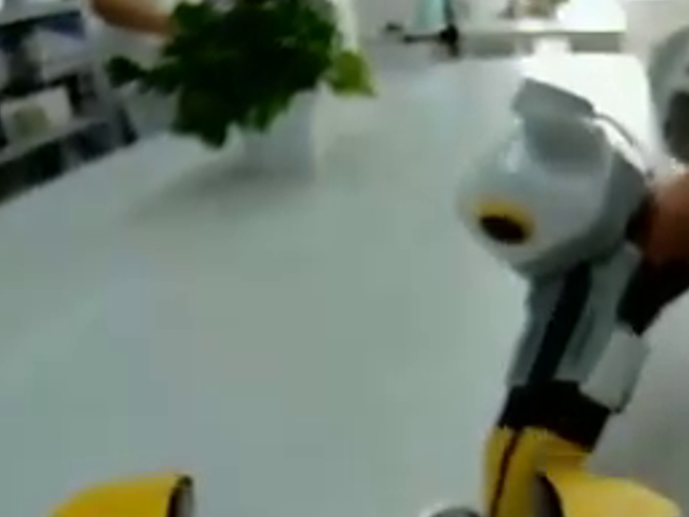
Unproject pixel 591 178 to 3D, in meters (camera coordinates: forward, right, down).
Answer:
(0.224, 0.105, -0.033)

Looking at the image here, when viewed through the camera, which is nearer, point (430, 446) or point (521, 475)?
point (521, 475)

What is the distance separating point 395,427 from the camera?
0.362m

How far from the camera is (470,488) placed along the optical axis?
11.97 inches

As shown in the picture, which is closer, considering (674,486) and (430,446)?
(674,486)

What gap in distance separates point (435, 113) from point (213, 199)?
549mm

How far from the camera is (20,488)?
331 millimetres

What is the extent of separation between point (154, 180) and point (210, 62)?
0.951 ft

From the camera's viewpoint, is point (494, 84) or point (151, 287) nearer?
point (151, 287)

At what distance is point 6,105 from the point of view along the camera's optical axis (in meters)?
2.122

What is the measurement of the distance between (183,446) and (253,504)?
79 millimetres

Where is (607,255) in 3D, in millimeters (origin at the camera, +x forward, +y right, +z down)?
(237, 118, 0)

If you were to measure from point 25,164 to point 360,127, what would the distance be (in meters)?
2.142

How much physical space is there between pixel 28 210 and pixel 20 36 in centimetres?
207.7

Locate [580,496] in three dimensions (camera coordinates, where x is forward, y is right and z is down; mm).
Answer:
(90, 42, 44)

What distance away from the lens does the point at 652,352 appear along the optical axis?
1.245ft

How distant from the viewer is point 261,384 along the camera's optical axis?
1.385ft

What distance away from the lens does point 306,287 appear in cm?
55.5

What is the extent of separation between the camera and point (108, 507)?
0.095 meters

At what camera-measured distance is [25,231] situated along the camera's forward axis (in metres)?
0.841

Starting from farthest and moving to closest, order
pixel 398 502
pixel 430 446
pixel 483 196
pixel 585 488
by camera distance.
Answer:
1. pixel 430 446
2. pixel 398 502
3. pixel 483 196
4. pixel 585 488

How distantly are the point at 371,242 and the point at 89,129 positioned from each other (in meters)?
2.643

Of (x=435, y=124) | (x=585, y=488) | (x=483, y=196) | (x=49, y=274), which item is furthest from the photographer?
(x=435, y=124)
